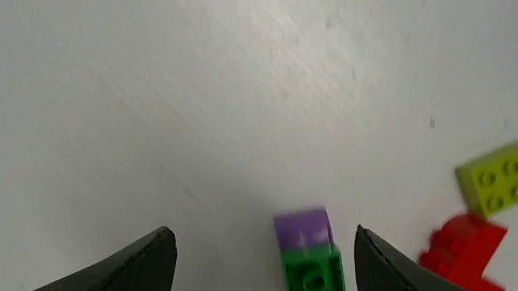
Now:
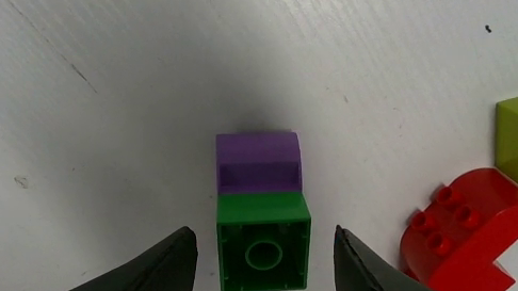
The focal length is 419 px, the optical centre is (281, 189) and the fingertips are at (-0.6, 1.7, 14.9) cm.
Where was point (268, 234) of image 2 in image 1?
[315, 271]
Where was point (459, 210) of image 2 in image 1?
[446, 242]
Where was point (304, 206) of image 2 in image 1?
[335, 249]
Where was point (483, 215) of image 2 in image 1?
[463, 241]
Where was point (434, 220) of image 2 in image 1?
[434, 254]
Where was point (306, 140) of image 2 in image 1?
[331, 210]
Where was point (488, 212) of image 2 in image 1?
[466, 238]
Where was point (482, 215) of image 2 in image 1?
[462, 242]
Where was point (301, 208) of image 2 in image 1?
[333, 250]
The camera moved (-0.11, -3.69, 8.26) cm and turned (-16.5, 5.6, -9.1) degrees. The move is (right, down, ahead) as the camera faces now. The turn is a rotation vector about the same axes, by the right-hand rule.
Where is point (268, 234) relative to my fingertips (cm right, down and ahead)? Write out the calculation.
Same point in image 1: (315, 271)
Lens distortion: small
With the camera's turn undone = (315, 271) rotated by (16.5, -5.6, 9.1) degrees = (270, 151)
Parallax in y = 151 - 234 = -83 px
Pixels from centre = 151 - 189 = -38 px
Depth = (focal length · move down - pixels from centre · move ahead) / parallax = (419 · (-3.69) - (-38) · 8.26) / (-83) = (-1546.11 - (-313.88)) / (-83) = -1232.23 / (-83) = 14.8 cm
Right of the camera = (x - centre x) · depth / focal length = (268 - 281) · 14.8 / 419 = -0.5 cm
Down from the camera = (y - centre y) · depth / focal length = (234 - 189) · 14.8 / 419 = 1.6 cm
Offset = (right, down, depth) - fingertips = (-0.5, 1.6, 14.8) - (-0.6, 1.7, 14.9) = (0.1, -0.1, -0.1) cm
Between the fingers? yes
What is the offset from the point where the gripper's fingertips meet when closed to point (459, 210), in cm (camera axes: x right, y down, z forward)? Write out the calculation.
Same point in image 1: (446, 242)
Lens distortion: small
With the camera's turn undone = (446, 242) rotated by (16.5, -5.6, 9.1) degrees = (399, 143)
Parallax in y = 143 - 210 = -67 px
Pixels from centre = 143 - 189 = -46 px
Depth = (focal length · move down - pixels from centre · move ahead) / parallax = (419 · (-3.69) - (-46) · 8.26) / (-67) = (-1546.11 - (-379.96)) / (-67) = -1166.15 / (-67) = 17.4 cm
Right of the camera = (x - centre x) · depth / focal length = (459 - 281) · 17.4 / 419 = 7.4 cm
Down from the camera = (y - centre y) · depth / focal length = (210 - 189) · 17.4 / 419 = 0.9 cm
Offset = (right, down, depth) - fingertips = (7.4, 0.9, 17.4) - (-0.6, 1.7, 14.9) = (8.0, -0.8, 2.5) cm
Between the fingers? no
